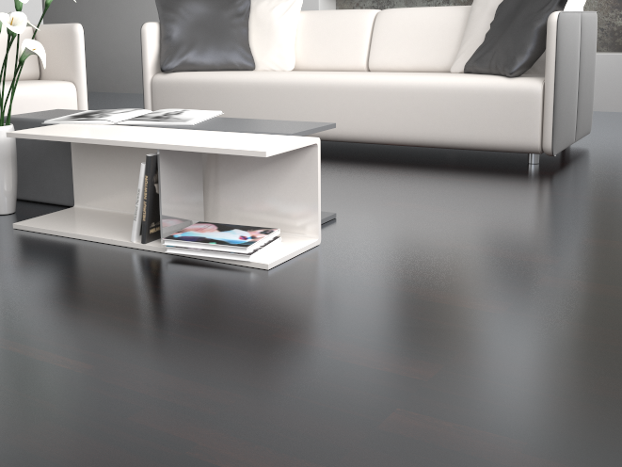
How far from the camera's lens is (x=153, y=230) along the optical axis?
2393mm

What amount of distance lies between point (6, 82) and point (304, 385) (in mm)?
3023

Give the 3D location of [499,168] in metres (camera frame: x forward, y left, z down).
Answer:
(3.64, -0.81, -0.29)

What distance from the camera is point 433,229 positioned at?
2.60m

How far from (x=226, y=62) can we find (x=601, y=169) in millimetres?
2069

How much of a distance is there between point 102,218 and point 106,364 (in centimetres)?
118

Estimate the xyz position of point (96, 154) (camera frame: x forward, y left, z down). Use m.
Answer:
(2.76, 0.73, -0.27)

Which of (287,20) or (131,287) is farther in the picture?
(287,20)

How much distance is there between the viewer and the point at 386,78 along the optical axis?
153 inches

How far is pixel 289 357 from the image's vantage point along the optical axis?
163 centimetres

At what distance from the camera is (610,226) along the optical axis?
2.63 m

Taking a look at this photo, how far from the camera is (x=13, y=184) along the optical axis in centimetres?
281

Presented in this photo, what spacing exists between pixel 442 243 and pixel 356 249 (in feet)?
0.86

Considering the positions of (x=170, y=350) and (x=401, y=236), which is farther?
(x=401, y=236)

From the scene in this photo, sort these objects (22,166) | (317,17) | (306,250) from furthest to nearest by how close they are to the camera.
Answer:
(317,17) > (22,166) > (306,250)

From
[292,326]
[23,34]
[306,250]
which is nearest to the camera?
[292,326]

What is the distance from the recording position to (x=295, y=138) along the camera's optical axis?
7.63ft

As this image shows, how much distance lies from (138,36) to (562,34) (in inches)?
199

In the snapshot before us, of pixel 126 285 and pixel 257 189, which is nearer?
pixel 126 285

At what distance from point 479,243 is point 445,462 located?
4.12 ft

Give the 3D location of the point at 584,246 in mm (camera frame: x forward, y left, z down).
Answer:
(2410, -767, 32)

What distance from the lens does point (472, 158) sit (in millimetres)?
3893

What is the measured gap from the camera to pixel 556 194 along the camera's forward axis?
3100mm
